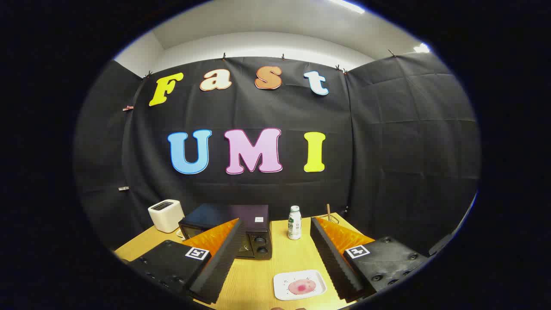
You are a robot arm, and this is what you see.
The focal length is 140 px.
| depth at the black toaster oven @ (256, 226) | 39.7cm |
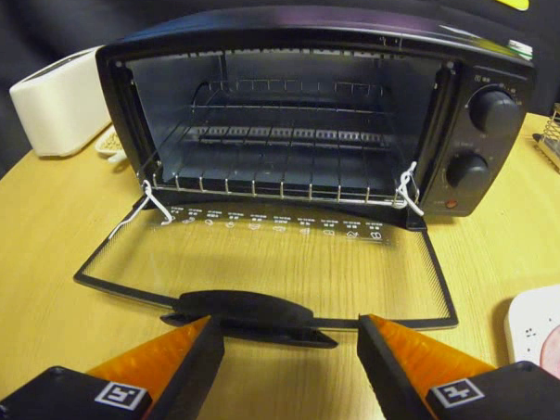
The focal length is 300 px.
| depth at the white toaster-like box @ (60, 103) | 32.9cm |
